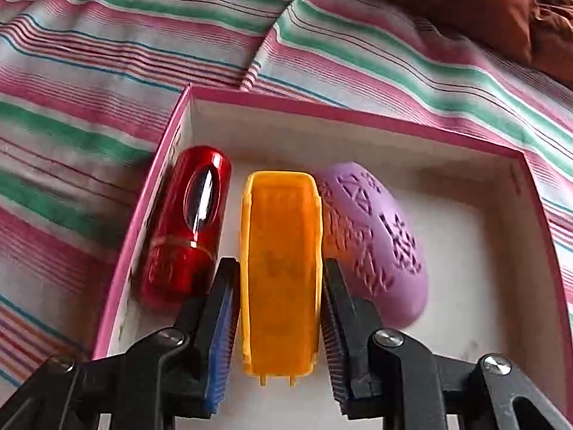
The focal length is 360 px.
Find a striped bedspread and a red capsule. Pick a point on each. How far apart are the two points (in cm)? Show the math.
Striped bedspread: pixel (8, 137), depth: about 17.1 cm
Red capsule: pixel (187, 231), depth: about 12.6 cm
Offset across the image: about 13.3 cm
Depth offset = 17.1 - 12.6 = 4.5 cm
Distance = sqrt(offset across the image^2 + depth offset^2) = sqrt(13.3^2 + 4.5^2) = 14.0 cm
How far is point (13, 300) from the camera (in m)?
0.123
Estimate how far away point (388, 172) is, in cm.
18.0
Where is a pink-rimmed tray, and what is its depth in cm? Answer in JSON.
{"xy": [538, 208], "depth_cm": 15.2}
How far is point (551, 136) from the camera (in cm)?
24.5
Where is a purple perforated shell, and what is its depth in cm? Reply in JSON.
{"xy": [375, 237], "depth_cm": 13.0}
